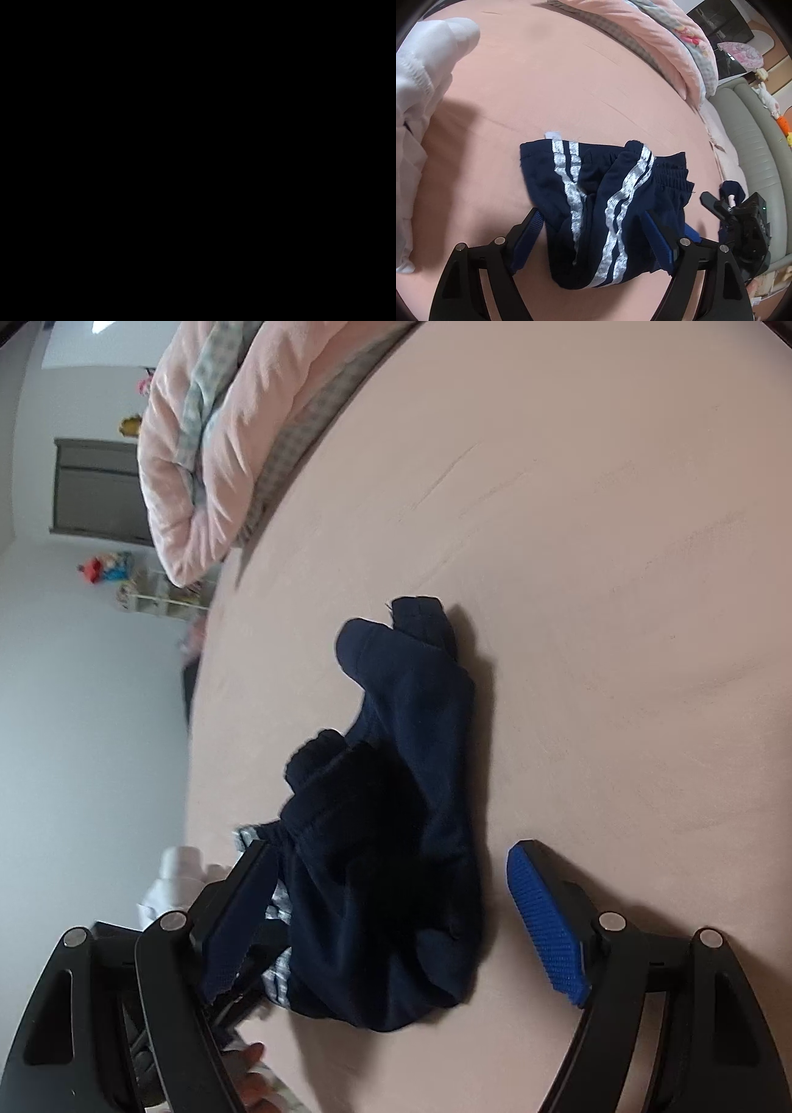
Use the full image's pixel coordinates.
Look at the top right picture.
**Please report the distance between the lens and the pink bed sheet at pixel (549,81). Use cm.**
Depth: 16.2 centimeters.

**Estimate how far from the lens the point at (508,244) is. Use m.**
It's 0.064 meters away.

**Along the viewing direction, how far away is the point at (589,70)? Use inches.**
Somewhere near 8.6 inches.

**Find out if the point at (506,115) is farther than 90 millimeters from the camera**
Yep

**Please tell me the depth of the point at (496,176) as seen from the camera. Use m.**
The camera is 0.098 meters from the point at (496,176).

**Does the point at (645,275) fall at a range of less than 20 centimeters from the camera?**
Yep

